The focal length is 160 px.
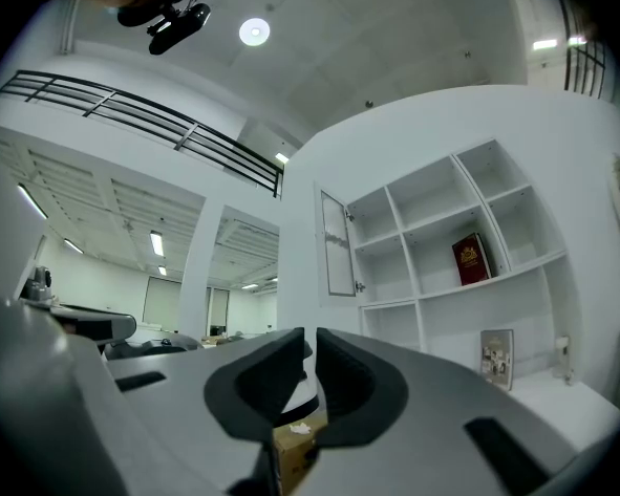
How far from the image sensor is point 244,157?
2379mm

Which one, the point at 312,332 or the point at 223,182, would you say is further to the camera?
the point at 223,182

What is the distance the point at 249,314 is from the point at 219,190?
6334 mm

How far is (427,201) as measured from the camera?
0.872m

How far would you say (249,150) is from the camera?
243.2cm

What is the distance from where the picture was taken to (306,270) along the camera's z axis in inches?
60.84

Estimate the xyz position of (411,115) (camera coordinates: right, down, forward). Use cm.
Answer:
(94.9, -123.0, 107.0)

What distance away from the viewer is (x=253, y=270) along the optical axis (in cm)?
466.5

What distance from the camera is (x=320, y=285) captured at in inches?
24.33

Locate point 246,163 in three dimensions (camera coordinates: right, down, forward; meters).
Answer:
(-1.135, -1.518, 2.509)

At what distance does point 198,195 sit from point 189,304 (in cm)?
113.0

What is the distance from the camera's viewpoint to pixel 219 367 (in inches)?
2.03

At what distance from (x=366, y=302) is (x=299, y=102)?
4.852 meters

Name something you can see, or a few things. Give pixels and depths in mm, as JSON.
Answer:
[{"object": "door", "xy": [336, 244], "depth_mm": 792}]

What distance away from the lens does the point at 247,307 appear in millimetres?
6581

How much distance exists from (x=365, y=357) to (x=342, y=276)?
69.7 cm

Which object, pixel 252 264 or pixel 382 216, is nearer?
pixel 382 216
